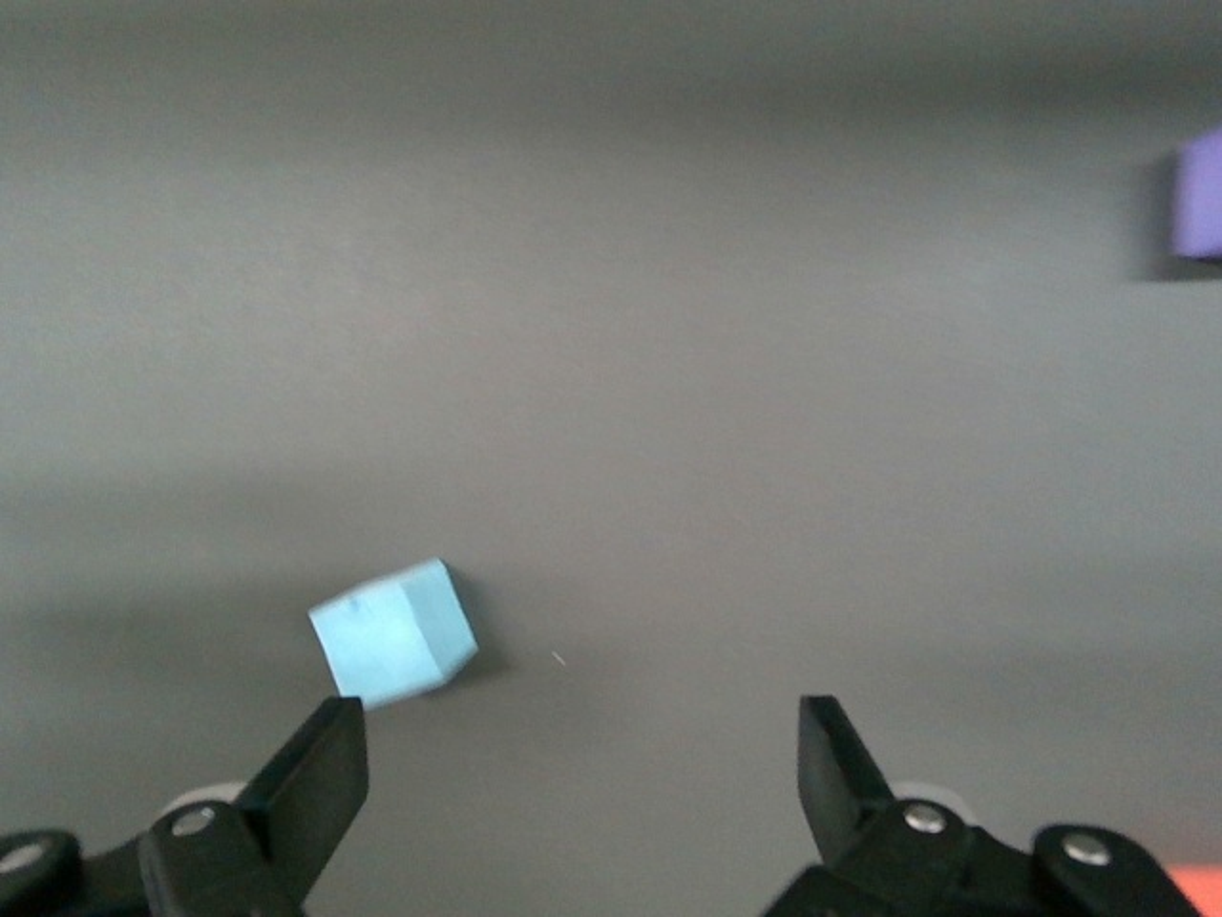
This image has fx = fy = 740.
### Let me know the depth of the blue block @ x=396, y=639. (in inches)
15.9 inches

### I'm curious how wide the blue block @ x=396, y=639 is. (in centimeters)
8.0 centimeters

